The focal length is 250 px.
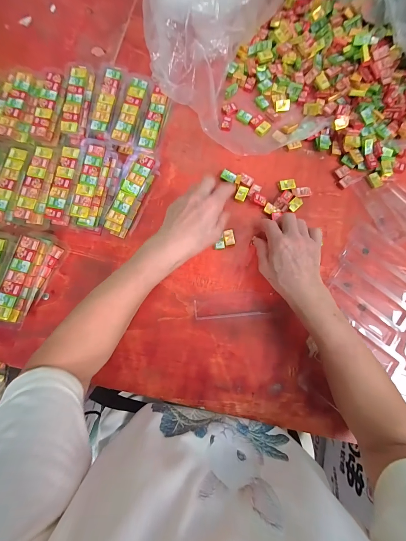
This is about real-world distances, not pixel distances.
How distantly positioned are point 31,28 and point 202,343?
0.67m

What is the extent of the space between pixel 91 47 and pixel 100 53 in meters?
0.02

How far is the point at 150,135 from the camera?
16.44 inches

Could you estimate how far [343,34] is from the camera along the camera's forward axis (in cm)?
44.3

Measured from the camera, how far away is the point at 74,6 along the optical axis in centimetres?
49.2

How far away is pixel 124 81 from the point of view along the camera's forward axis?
1.403 feet

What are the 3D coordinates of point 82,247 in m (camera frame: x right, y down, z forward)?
(-0.193, -0.037, 0.403)

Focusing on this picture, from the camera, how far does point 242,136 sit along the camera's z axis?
44.9cm

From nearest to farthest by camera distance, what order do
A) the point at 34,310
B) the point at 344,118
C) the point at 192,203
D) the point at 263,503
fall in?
the point at 263,503 < the point at 192,203 < the point at 34,310 < the point at 344,118

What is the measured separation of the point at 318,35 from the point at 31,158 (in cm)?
54.8

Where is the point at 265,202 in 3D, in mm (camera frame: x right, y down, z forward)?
(104, -115, 421)

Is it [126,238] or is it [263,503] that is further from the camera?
[126,238]

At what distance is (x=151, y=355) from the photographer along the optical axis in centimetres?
37.8

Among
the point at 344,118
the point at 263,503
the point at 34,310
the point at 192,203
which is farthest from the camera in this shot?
the point at 344,118

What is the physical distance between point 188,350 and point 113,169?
31.6cm

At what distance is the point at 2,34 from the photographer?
0.47 metres

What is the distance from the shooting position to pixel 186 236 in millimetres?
309

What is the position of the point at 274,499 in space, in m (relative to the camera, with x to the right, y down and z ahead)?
(0.067, 0.214, 0.234)

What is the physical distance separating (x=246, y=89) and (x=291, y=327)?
0.44 m

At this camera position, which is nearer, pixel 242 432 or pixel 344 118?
pixel 242 432

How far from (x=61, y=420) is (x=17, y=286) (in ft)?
0.72

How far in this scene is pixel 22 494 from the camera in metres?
0.17

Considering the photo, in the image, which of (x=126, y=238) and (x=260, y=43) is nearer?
(x=126, y=238)
